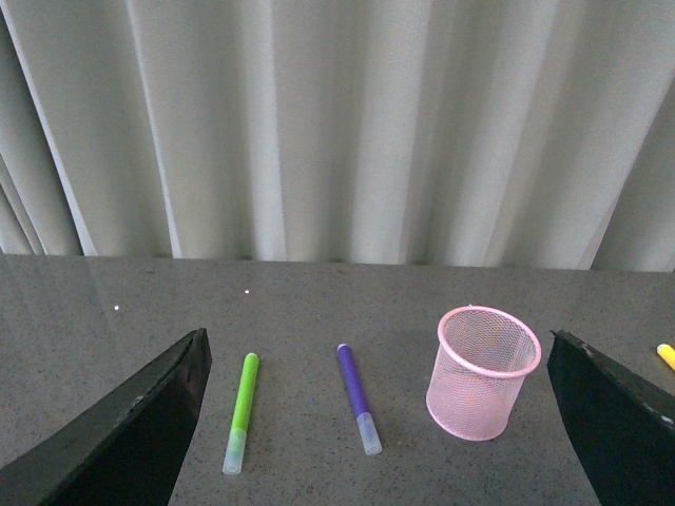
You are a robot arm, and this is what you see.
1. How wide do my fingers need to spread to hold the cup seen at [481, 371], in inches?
3.0
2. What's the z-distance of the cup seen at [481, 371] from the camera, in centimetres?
34.2
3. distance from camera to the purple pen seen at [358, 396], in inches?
16.6
